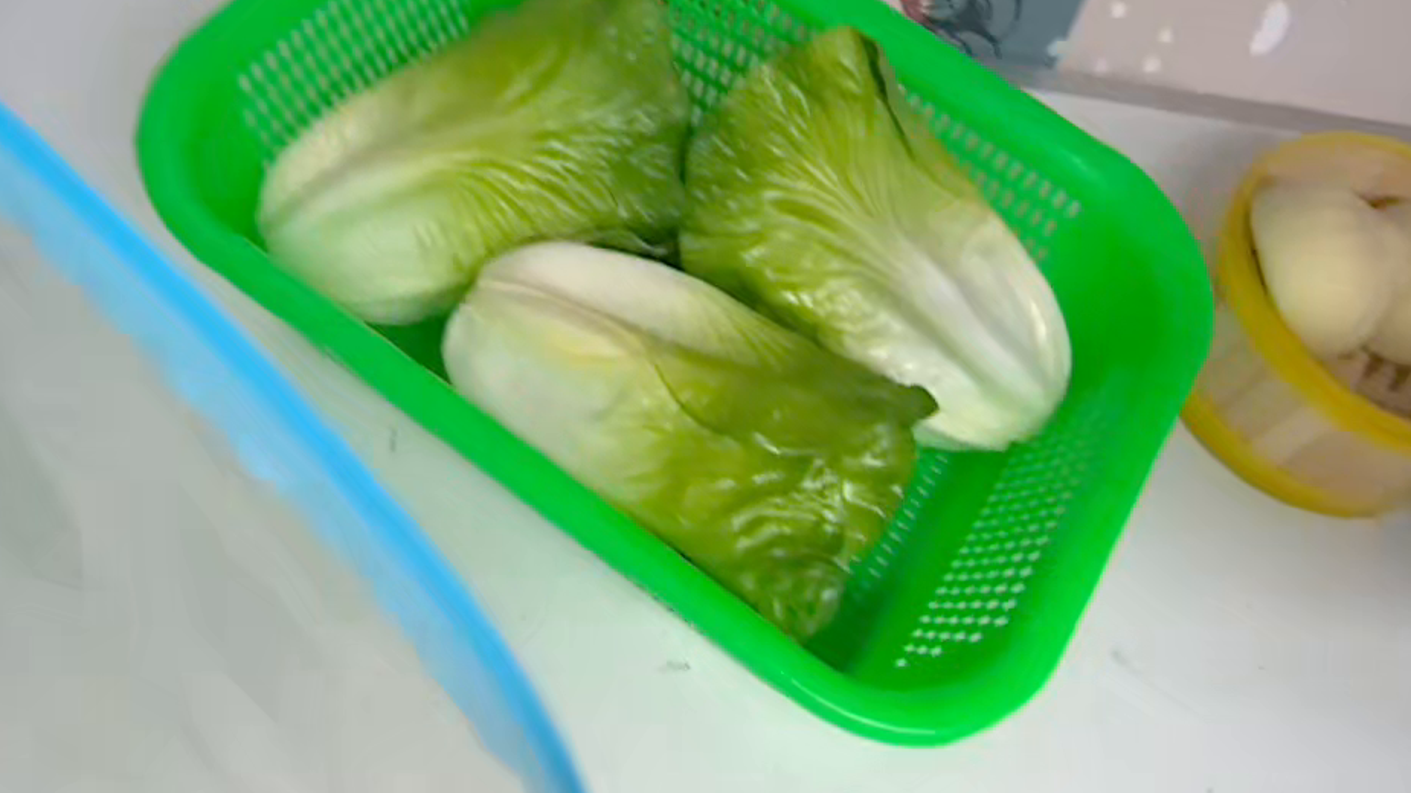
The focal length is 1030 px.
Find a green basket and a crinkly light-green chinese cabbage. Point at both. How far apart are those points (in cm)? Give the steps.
Green basket: at (1009, 523), depth ≈ 41.3 cm
Crinkly light-green chinese cabbage: at (520, 136), depth ≈ 38.5 cm
Gap in the image plane ≈ 23.6 cm
Depth gap = 41.3 − 38.5 = 2.8 cm
Straight-line distance = √(gap in the image plane² + depth gap²) = √(23.6² + 2.8²) = 23.8 cm
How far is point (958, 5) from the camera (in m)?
0.592
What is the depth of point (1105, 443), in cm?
38.7
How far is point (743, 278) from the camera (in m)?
0.402
